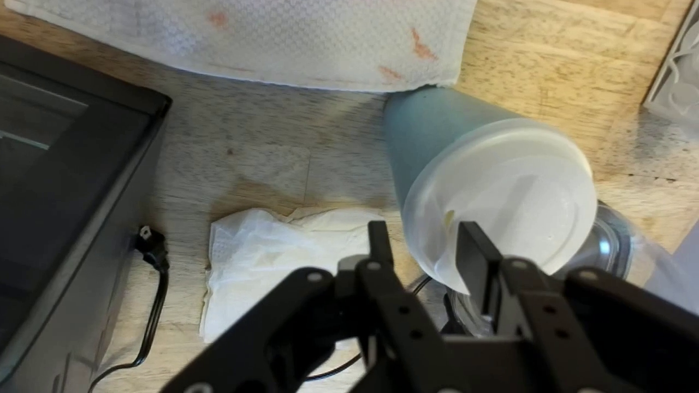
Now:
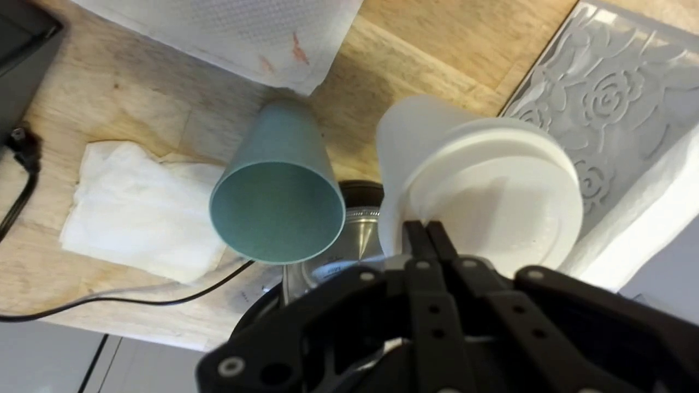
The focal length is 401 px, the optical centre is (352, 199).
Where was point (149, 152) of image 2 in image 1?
[276, 213]
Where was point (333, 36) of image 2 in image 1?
[460, 16]
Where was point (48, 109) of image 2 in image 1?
[167, 198]
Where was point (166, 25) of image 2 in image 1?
[275, 65]
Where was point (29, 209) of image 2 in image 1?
[165, 310]
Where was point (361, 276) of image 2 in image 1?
on the gripper
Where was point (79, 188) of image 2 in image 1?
[212, 274]
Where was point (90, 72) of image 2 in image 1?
[202, 145]
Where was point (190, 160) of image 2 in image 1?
[319, 210]
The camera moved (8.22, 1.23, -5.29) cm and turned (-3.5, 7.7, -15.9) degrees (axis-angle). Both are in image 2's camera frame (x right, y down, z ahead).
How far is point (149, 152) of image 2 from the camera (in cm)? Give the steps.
In image 1: (276, 213)
Lens distortion: small
With the camera's turn undone = (276, 213) rotated by (3.5, -7.7, 15.9) degrees = (221, 159)
Parallax in x = 221 − 149 = 72 px
Pixels from centre = 221 − 352 = -131 px
Depth = (focal length × move right − pixels from centre × move ahead) / parallax = (401 × 8.22 − (-131) × (-5.29)) / 72 = (3296.22 − 692.99) / 72 = 2603.23 / 72 = 36.2 cm
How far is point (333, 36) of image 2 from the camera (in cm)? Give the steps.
In image 1: (460, 16)
Lens distortion: small
With the camera's turn undone = (460, 16) rotated by (3.5, -7.7, 15.9) degrees = (455, 22)
Parallax in x = 455 − 333 = 122 px
Pixels from centre = 455 − 352 = 103 px
Depth = (focal length × move right − pixels from centre × move ahead) / parallax = (401 × 8.22 − 103 × (-5.29)) / 122 = (3296.22 − (-544.87)) / 122 = 3841.09 / 122 = 31.5 cm
